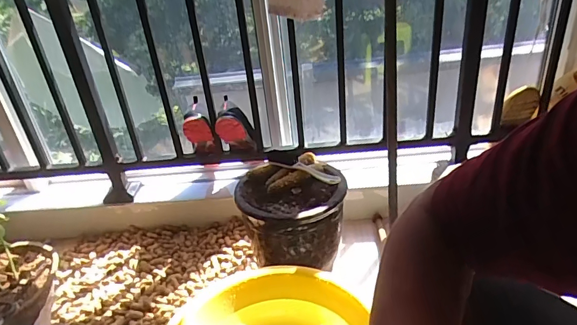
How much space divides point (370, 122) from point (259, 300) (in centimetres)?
75.2

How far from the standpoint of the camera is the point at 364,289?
1251 mm

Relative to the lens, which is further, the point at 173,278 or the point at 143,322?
the point at 173,278

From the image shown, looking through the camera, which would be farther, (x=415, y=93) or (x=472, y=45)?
(x=415, y=93)

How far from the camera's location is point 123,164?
134.8 centimetres

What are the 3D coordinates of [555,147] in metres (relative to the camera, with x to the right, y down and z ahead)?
(0.155, -0.009, 0.246)

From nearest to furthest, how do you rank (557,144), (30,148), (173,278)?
1. (557,144)
2. (173,278)
3. (30,148)

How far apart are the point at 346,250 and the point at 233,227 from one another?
362 millimetres

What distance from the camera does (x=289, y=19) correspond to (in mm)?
1010

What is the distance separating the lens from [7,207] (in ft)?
4.75

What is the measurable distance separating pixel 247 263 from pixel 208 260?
0.11m

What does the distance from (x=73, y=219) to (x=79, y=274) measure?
232 millimetres

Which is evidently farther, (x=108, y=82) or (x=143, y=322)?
(x=108, y=82)

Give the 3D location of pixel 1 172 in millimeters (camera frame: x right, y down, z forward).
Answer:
(-892, 33, 1317)

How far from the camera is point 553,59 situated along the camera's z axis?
1.18 metres

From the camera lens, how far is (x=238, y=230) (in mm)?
1331

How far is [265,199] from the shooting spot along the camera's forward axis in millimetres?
958

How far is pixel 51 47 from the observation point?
1.16 m

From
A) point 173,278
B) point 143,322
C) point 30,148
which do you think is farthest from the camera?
point 30,148

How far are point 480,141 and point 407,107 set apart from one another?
26.6 centimetres

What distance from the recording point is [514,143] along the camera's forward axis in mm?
286

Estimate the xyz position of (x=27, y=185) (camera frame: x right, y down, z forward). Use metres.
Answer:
(-0.893, 0.080, 1.450)

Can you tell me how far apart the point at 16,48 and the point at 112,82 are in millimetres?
269
